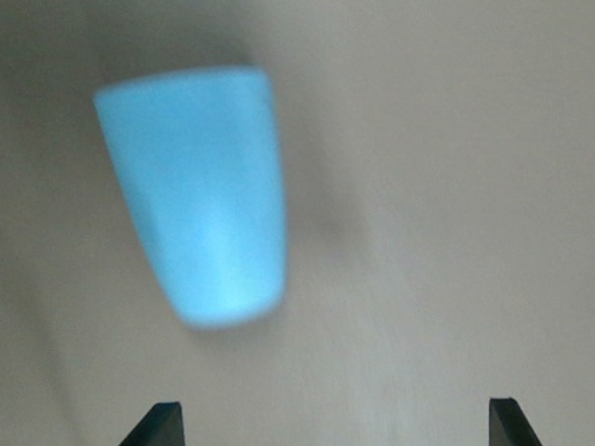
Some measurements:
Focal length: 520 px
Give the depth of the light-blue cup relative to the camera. 20.3 centimetres
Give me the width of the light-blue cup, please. 6.5 centimetres
